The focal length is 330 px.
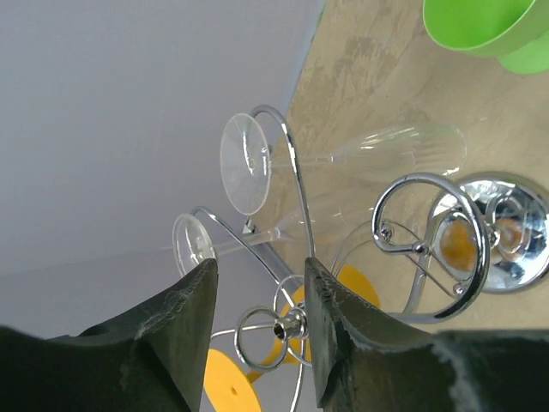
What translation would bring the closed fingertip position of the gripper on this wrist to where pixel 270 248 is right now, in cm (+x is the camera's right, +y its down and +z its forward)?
(-1.1, 6.7, 63.2)

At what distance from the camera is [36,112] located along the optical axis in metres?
0.442

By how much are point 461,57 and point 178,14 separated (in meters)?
0.380

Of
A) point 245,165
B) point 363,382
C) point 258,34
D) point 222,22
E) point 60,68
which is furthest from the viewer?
point 258,34

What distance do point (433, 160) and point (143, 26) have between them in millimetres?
434

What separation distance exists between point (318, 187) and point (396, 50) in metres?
0.256

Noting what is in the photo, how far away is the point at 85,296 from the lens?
57.1 cm

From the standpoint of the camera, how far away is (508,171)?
1.262ft

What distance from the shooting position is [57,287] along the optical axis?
1.855ft

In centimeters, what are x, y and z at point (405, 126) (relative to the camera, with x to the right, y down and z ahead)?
(18.1, -11.7, 47.5)

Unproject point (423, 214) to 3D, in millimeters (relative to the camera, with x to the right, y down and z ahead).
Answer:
(204, 7, 469)

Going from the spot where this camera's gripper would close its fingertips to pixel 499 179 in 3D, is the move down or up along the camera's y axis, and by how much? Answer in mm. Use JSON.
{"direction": "up", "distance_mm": 58}

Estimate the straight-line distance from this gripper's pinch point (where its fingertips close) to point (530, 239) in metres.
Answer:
0.354

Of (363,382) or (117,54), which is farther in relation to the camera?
(117,54)

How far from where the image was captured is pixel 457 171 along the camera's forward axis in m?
0.428

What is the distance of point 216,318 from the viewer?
0.624 m

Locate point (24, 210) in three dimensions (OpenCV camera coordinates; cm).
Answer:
(-39.2, 0.3, 50.8)

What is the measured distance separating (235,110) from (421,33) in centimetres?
32.5

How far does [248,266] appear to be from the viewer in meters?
0.763

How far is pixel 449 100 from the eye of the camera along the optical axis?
0.425 m

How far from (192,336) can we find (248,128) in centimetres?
12.3

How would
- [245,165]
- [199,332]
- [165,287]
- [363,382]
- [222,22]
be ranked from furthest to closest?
1. [165,287]
2. [222,22]
3. [245,165]
4. [199,332]
5. [363,382]

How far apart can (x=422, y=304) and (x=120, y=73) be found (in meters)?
0.548

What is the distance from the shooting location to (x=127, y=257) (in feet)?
2.195

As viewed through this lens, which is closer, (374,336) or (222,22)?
(374,336)

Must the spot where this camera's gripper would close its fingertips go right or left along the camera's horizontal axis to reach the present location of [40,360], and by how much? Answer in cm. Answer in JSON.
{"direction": "left", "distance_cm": 2.2}

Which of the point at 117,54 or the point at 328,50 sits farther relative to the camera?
the point at 328,50
